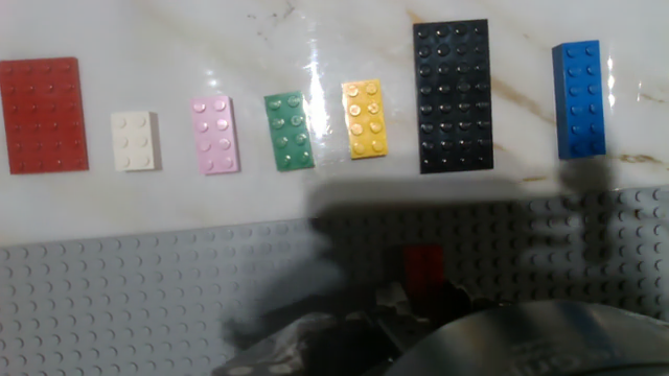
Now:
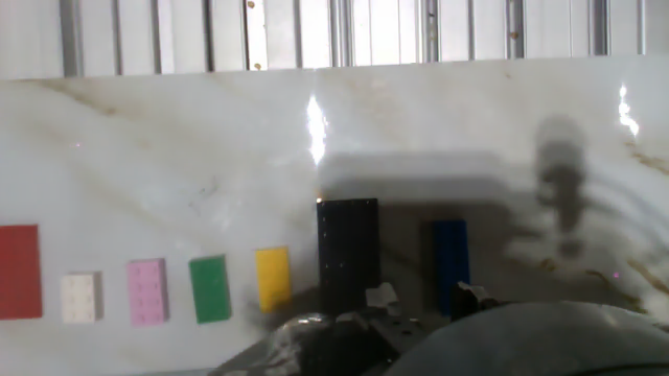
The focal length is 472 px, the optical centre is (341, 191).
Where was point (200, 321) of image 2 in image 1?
[279, 168]
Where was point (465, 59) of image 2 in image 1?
out of view
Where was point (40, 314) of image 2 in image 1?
[85, 167]
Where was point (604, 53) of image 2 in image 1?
out of view
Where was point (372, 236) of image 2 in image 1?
[482, 65]
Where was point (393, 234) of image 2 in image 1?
[506, 65]
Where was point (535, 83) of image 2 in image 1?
out of view
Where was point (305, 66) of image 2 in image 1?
out of view
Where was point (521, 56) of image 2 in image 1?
out of view
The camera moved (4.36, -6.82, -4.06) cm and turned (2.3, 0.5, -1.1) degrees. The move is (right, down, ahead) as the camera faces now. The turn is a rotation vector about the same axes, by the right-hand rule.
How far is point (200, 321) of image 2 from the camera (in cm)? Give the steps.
Match in image 1: (279, 168)
Lens distortion: small
Without the rotation = (279, 168) rotated by (-2.3, -0.5, 1.1) degrees = (275, 186)
Shift in y = 186 - 321 = -135 px
Pixels from centre = 186 - 191 = -5 px
Depth = (focal length * move down - pixels from centre * move ahead) / shift = (472 * (-6.82) - (-5) * (-4.06)) / (-135) = (-3219.04 - 20.3) / (-135) = -3239.34 / (-135) = 24.0 cm
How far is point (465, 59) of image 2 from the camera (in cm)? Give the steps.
Match in image 1: out of view, so can't triangulate
Depth ~ 24.9 cm
